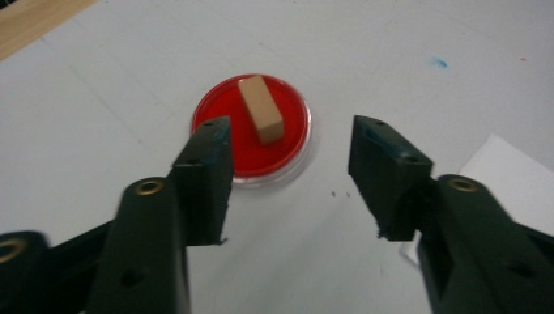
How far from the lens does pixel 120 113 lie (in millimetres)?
210

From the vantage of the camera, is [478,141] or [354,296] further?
[478,141]

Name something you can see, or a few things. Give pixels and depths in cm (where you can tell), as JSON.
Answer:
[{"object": "red dish", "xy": [252, 135]}, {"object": "tan block", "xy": [261, 107], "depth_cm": 16.1}]

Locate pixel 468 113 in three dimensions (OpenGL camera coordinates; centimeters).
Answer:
(13.1, 3.0, -19.3)

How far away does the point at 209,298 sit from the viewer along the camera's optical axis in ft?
0.52

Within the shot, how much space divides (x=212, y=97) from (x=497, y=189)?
19.0 centimetres

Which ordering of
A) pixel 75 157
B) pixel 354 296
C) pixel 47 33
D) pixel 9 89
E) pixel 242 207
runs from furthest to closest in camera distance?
1. pixel 47 33
2. pixel 9 89
3. pixel 75 157
4. pixel 242 207
5. pixel 354 296

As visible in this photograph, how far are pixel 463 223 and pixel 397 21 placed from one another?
0.22 m

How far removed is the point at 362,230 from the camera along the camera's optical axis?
6.59 inches

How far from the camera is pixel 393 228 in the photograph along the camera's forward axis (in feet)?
0.27

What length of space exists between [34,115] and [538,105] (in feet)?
1.20

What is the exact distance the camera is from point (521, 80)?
0.658 ft

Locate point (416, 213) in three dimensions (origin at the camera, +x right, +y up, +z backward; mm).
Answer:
(39, -16, -80)

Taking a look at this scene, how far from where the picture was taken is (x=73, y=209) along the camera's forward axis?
0.18m

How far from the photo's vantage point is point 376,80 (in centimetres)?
20.8

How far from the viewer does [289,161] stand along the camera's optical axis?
17.5cm

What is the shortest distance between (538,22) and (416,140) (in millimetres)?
148
